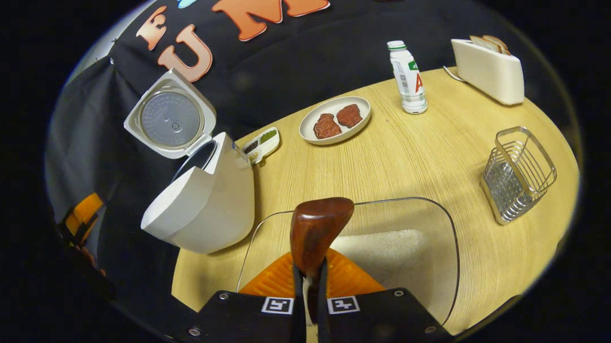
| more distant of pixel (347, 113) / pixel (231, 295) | Pixel (347, 113) |
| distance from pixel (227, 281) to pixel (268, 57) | 783 mm |
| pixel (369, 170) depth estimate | 319 mm |
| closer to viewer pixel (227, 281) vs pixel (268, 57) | Pixel (227, 281) |
